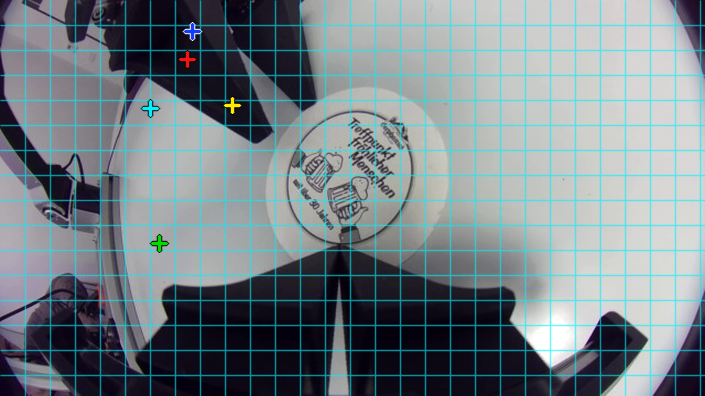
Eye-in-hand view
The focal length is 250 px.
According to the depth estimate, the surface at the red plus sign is 7.9cm from the camera.
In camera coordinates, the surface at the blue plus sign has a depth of 6.7cm.
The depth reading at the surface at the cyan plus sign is 31.2cm.
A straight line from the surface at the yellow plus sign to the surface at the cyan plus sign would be 36.9cm long.
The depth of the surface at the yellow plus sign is 8.9cm.
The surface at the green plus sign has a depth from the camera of 20.0cm.
